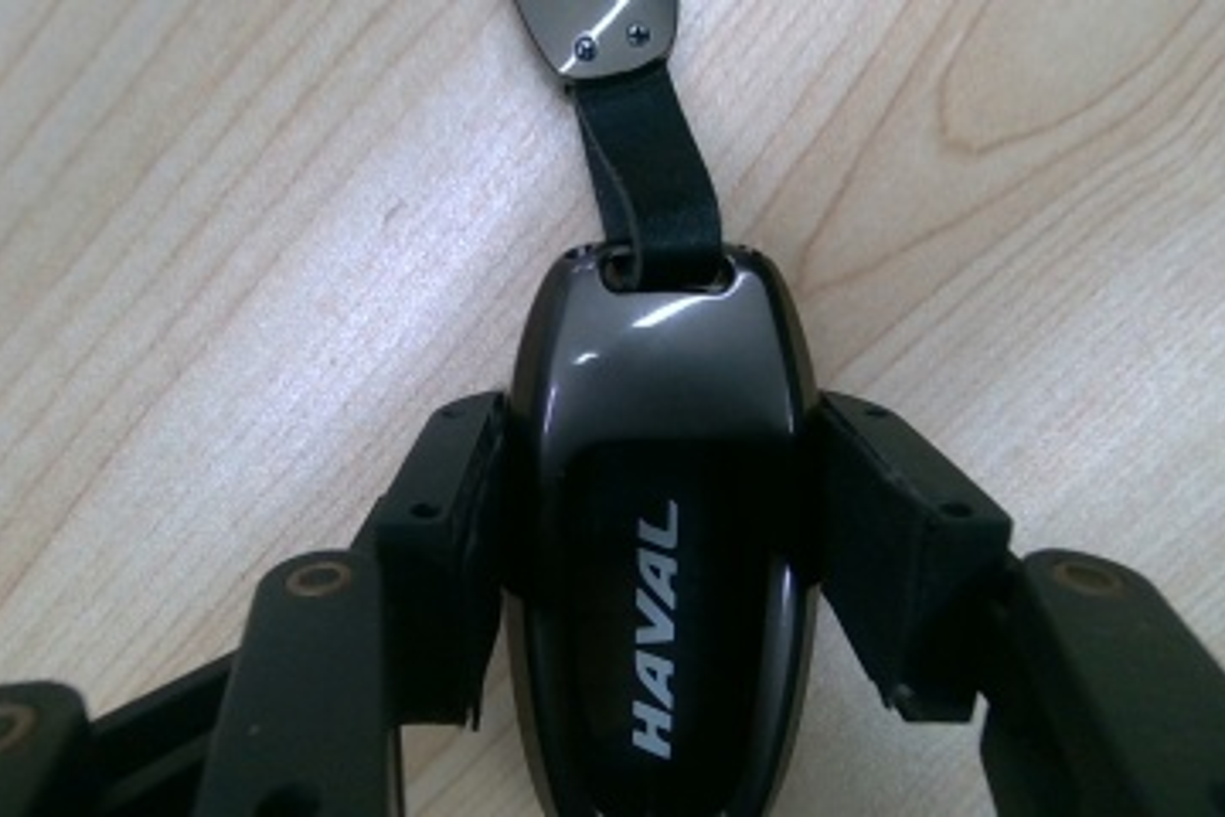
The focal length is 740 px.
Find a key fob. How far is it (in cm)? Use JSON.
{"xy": [665, 396], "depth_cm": 8.0}
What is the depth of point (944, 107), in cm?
10.0
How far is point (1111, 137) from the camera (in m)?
0.100
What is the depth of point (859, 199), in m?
0.102
